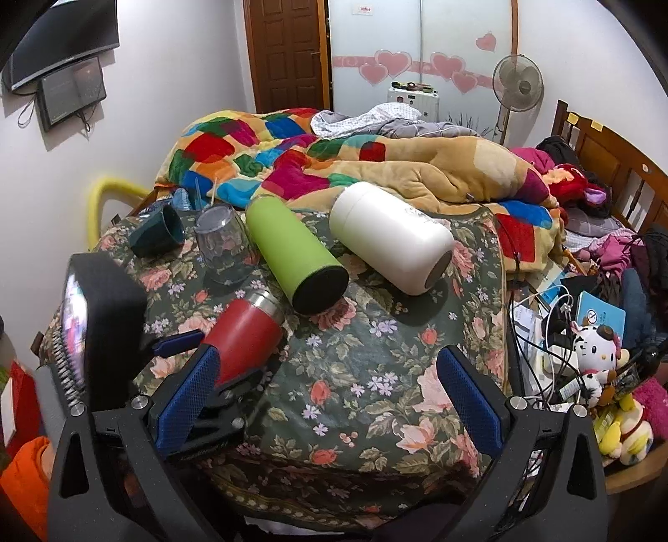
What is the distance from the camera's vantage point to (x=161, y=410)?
0.217 feet

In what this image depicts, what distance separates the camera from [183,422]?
0.07m

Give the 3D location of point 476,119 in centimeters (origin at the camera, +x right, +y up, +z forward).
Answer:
(124.2, 129.3, 156.6)

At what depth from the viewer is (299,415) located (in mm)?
212

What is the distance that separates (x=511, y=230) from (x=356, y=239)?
42.9cm

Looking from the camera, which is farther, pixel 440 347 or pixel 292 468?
pixel 440 347

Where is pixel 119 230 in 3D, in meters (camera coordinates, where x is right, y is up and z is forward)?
(-0.592, 0.129, 0.556)

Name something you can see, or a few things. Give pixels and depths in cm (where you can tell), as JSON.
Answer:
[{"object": "patchwork quilt", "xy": [259, 154], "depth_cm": 82.6}, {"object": "red cup", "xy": [246, 334], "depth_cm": 20.8}, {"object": "plush toy", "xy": [593, 355]}]

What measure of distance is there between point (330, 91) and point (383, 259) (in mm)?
2086

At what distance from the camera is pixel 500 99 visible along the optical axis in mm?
1078

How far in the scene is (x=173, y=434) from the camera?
0.219 feet

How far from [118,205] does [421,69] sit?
231.8 cm

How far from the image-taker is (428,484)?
178 millimetres

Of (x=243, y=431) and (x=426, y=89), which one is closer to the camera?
(x=243, y=431)

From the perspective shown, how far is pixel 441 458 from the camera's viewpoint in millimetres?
170

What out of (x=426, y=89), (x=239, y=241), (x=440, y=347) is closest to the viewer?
(x=440, y=347)

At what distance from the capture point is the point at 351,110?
72.19 inches

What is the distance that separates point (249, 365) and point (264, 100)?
301.2 cm
